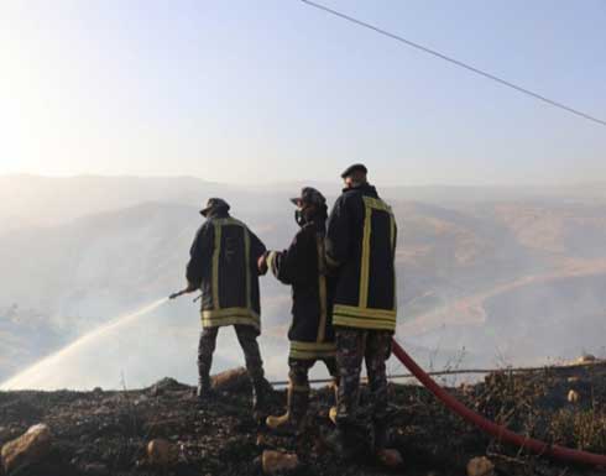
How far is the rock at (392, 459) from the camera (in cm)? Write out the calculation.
Opposite edges: (377, 458), (403, 458)
Real size ~ 16.6 cm
Size in pixels = 403 - 377 = 26 px
Focal length ~ 660 px
Depth = focal length * real size / size in pixels = 660 * 16.6 / 26 = 421.4 cm
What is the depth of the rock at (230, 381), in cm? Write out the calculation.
Opposite edges: (211, 380), (249, 380)
Real size ~ 35.0 cm
Size in pixels = 249 - 211 = 38 px
Depth = focal length * real size / size in pixels = 660 * 35.0 / 38 = 607.9 cm
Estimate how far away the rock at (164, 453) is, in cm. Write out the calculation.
Opposite edges: (146, 452), (179, 452)
Real size ~ 20.9 cm
Size in pixels = 179 - 146 = 33 px
Depth = focal length * real size / size in pixels = 660 * 20.9 / 33 = 418.0 cm
